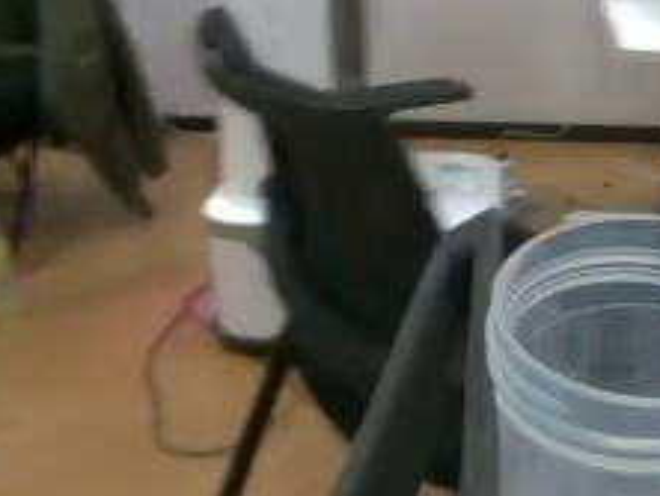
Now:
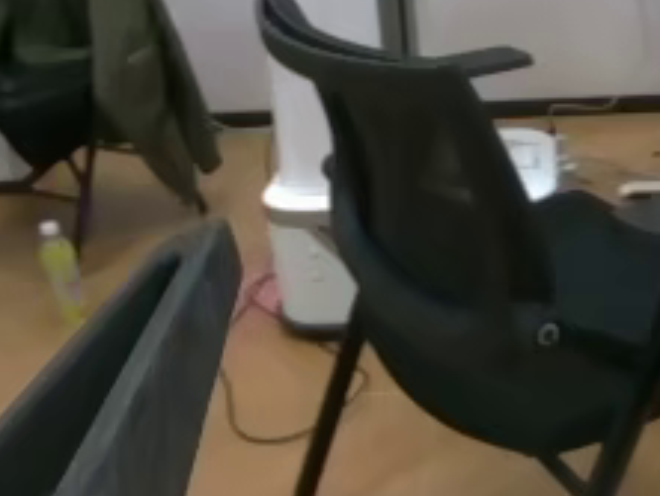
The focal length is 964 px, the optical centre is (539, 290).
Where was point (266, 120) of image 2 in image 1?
[214, 127]
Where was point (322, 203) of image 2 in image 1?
[262, 218]
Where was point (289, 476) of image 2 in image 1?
[209, 493]
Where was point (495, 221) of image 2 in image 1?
[415, 258]
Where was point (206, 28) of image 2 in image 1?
[159, 32]
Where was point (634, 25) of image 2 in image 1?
[591, 56]
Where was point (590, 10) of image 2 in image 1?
[548, 38]
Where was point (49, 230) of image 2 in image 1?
out of view
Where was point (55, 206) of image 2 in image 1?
out of view
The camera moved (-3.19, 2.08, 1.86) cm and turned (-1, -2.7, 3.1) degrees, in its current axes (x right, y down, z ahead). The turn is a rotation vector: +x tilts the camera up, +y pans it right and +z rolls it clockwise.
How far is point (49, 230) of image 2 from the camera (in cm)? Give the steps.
Match in image 1: out of view, so can't triangulate
Estimated depth ≈ 192.5 cm
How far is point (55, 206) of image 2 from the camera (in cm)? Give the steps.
Match in image 1: out of view, so can't triangulate
Estimated depth ≈ 256.3 cm
